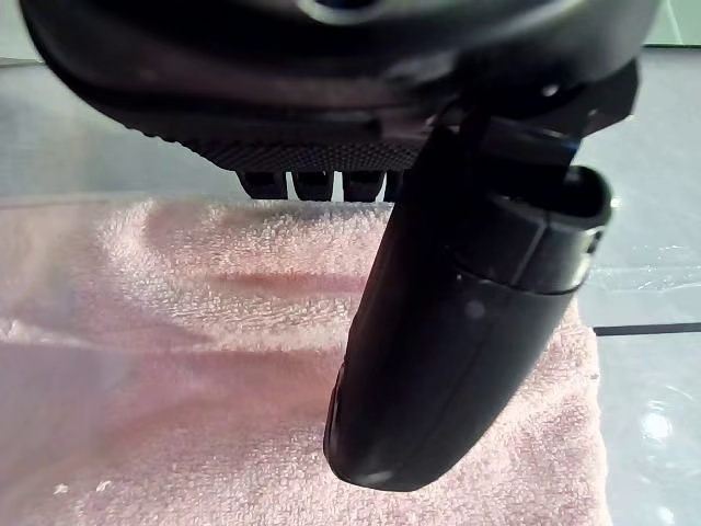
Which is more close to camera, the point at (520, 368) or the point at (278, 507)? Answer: point at (520, 368)
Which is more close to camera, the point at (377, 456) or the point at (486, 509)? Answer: point at (377, 456)
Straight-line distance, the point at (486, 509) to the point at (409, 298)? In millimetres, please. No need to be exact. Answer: 104
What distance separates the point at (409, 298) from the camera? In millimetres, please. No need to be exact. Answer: 53
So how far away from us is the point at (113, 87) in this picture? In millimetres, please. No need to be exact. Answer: 49
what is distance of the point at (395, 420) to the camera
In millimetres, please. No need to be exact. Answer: 60
